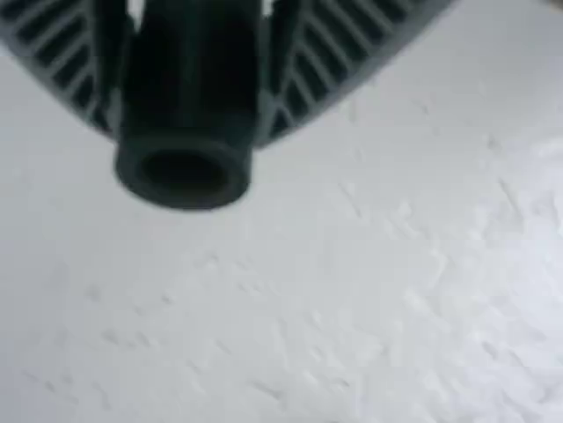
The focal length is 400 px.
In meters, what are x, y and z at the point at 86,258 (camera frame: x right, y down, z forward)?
(-0.112, 0.031, 0.236)

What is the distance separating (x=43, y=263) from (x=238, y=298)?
4.64 inches

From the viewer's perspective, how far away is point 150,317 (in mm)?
250

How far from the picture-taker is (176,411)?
0.900 ft

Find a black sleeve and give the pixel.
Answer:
[184, 175]

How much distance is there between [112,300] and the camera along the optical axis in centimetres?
24.6

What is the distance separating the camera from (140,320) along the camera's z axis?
0.251 metres

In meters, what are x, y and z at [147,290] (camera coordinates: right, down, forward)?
(-0.078, 0.052, 0.243)

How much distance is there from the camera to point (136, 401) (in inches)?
10.69

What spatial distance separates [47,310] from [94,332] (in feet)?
0.103

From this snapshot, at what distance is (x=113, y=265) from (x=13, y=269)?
62mm

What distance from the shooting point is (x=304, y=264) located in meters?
0.236

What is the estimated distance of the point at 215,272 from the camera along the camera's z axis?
0.238 meters

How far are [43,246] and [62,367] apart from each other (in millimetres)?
88

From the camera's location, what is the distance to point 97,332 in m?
0.255
